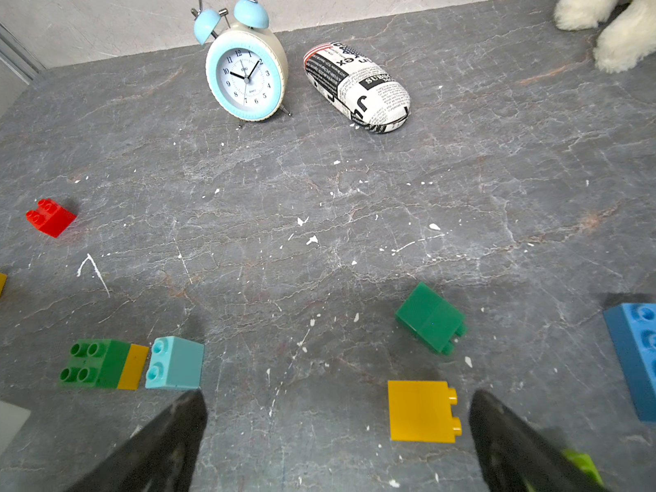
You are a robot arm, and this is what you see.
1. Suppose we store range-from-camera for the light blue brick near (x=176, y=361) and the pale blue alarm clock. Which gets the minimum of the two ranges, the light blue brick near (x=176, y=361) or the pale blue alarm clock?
the light blue brick
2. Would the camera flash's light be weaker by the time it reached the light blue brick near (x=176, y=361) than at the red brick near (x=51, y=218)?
no
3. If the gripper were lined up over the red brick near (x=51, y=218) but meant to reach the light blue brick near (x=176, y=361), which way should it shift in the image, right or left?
right
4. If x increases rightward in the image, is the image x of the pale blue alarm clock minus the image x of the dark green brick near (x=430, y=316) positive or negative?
negative
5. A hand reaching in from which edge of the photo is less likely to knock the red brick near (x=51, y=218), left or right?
right
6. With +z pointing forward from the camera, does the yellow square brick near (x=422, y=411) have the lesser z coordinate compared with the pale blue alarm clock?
yes
